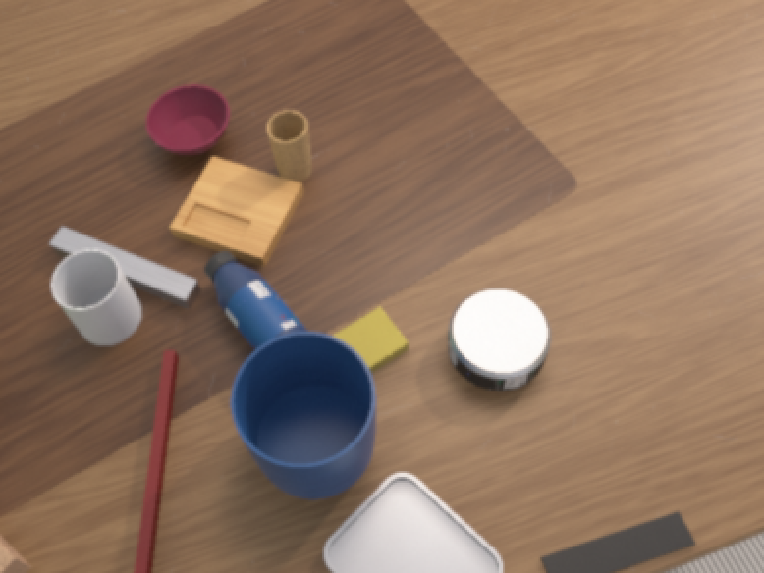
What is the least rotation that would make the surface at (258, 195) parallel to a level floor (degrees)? 0
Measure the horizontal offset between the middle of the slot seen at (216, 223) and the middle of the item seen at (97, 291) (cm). 13.3
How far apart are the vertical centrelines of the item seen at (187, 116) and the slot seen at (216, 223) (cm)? 12.9
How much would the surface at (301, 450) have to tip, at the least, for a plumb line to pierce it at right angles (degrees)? 0
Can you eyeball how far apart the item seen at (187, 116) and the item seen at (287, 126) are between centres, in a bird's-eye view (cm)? 12.0
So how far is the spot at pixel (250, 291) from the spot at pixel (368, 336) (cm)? 11.1
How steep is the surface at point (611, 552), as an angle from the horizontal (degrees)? 0
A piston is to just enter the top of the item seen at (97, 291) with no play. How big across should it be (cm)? 5.8
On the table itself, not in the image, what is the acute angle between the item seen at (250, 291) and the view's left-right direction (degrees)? 51
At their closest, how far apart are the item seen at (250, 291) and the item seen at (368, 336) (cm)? 1.2
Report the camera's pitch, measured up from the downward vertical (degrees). 29
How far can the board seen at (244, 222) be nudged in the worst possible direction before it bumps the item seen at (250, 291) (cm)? 1.1
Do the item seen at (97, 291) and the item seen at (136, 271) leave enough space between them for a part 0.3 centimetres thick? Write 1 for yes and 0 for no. 1
